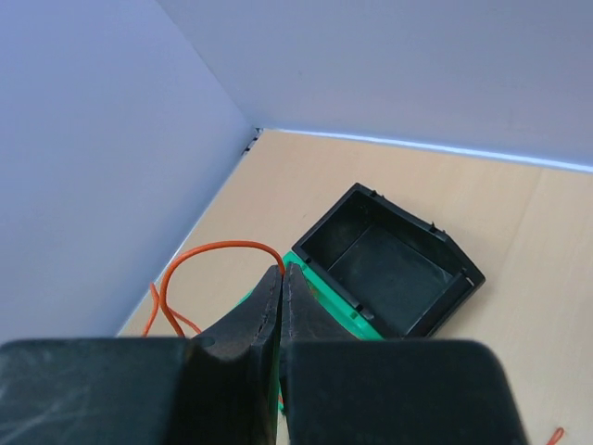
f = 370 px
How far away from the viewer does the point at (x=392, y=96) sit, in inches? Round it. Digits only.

20

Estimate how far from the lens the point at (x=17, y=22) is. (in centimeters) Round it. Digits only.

47

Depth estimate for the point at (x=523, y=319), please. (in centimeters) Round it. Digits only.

37

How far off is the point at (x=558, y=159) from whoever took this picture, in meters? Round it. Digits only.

0.43

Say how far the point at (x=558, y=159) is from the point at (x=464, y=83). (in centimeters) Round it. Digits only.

15

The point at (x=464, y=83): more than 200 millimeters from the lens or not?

Yes.

